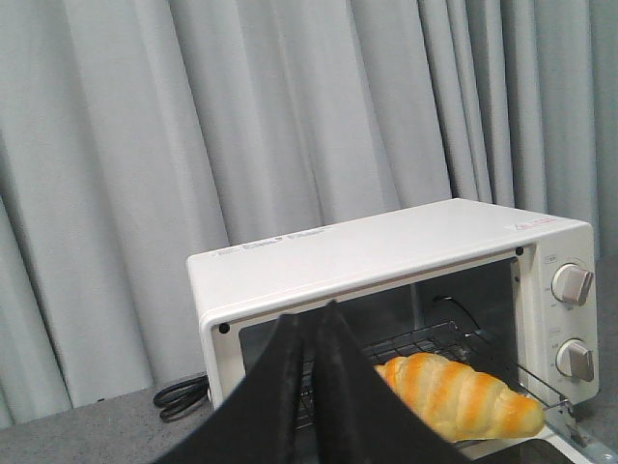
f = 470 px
Would the spot at column 183, row 52 be more than 130 cm from the camera in this shot? Reply YES or NO. NO
Between the spot at column 368, row 233 and the spot at column 388, row 89, what's closest to the camera? spot at column 368, row 233
Does the spot at column 304, row 106 appear closer to the camera than the spot at column 567, row 41 in this picture? Reply YES or NO. YES
what depth is the spot at column 202, row 214 at
Measure in cm. Leave out the unit. 66
Depth estimate for the spot at column 126, row 280, please. Measure in cm. Leave out the unit. 66
Could you work out the distance between the spot at column 388, row 89 and the spot at column 368, row 233 in cm? Leave out the unit. 34
